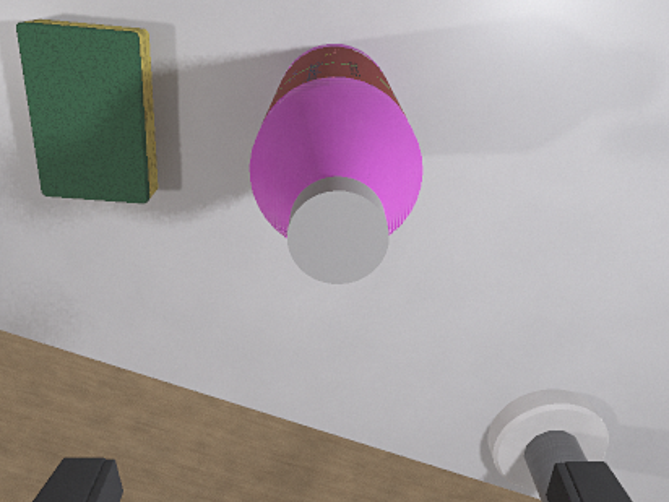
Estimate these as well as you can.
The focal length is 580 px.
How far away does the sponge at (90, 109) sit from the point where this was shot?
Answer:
Around 32.6 centimetres.
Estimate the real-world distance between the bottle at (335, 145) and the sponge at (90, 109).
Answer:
They're about 19.6 centimetres apart.
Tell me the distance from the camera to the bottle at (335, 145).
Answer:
It's roughly 19.2 centimetres from the lens.
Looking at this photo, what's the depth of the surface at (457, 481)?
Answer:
The depth is 148.0 centimetres.
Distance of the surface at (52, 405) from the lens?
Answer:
Estimated at 136.4 centimetres.
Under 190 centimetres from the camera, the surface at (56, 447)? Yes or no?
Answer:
yes
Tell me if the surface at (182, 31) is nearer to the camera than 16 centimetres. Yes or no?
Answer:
no
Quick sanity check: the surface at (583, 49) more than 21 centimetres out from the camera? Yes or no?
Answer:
yes
